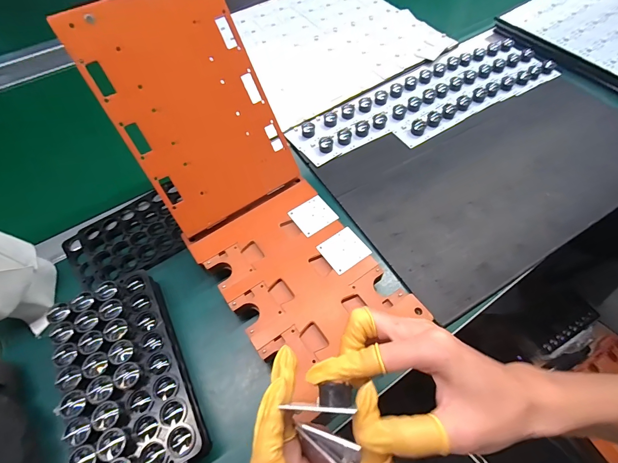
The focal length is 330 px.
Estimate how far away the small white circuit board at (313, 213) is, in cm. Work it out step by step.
Opposite edges: (296, 226), (329, 206)
True size ≈ 4.7 cm
Apparent size = √((329 - 296)² + (226 - 206)²) = 39 px
Depth = focal length · true size / apparent size = 330 · 4.7 / 39 = 39.8 cm
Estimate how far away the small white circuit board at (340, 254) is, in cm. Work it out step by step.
Opposite edges: (326, 261), (359, 238)
True size ≈ 4.7 cm
Apparent size = √((359 - 326)² + (261 - 238)²) = 40 px
Depth = focal length · true size / apparent size = 330 · 4.7 / 40 = 38.8 cm
